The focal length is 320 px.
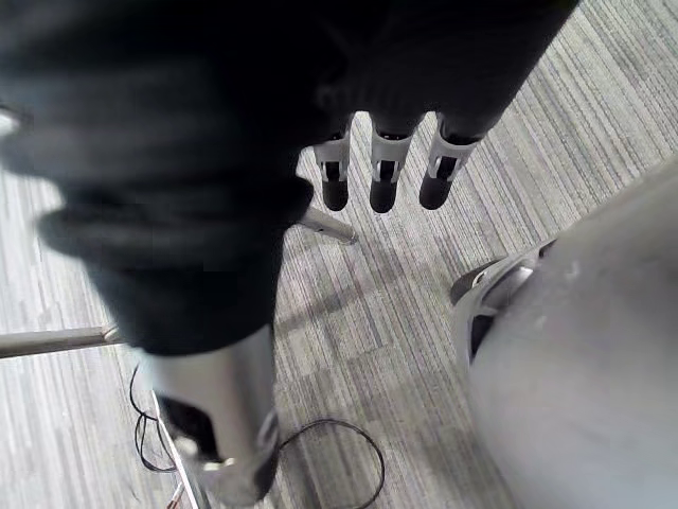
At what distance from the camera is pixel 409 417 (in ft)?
1.923

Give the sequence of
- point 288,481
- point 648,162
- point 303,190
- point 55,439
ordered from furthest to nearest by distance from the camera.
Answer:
point 55,439 > point 288,481 > point 648,162 > point 303,190

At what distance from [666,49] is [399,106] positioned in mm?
684

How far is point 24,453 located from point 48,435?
0.505ft

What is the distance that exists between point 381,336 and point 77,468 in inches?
38.91

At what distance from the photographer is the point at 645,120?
46.6 cm

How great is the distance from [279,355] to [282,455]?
0.669 feet

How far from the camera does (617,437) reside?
3.55 inches

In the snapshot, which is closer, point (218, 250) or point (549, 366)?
point (218, 250)

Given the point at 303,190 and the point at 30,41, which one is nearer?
the point at 30,41

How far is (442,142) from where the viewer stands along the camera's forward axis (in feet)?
0.411

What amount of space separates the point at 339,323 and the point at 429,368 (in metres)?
0.186

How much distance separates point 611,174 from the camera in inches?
18.84

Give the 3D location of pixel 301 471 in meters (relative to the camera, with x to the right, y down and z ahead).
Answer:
(-0.059, 0.416, 0.655)

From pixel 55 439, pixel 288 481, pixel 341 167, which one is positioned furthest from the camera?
pixel 55 439

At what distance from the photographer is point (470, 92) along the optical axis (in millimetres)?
73

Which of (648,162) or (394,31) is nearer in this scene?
(394,31)

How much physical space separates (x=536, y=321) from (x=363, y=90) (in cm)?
10.8

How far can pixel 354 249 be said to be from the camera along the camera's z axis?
0.638 metres

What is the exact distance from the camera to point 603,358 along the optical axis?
3.72 inches

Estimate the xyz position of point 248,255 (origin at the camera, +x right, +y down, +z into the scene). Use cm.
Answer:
(-1.6, -0.2, 6.3)

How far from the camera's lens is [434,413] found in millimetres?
571

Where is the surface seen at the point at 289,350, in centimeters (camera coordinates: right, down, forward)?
(-8.6, 17.8, 68.3)
